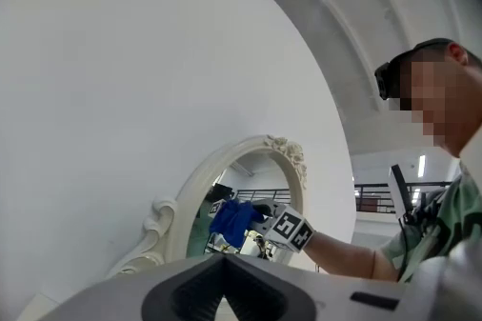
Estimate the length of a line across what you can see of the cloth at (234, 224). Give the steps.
Real size ≈ 13.0 cm
Endpoints: (225, 240), (249, 201)
Apparent size = √((249 - 225)² + (240 - 201)²) = 46 px
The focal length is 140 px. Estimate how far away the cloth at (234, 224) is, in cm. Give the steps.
Distance = focal length · real size / apparent size = 140 · 13.0 / 46 = 39.6 cm
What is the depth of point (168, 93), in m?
0.338
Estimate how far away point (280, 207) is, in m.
0.348
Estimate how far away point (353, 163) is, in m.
3.868
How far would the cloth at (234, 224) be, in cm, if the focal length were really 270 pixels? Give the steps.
Distance = focal length · real size / apparent size = 270 · 13.0 / 46 = 76.3 cm
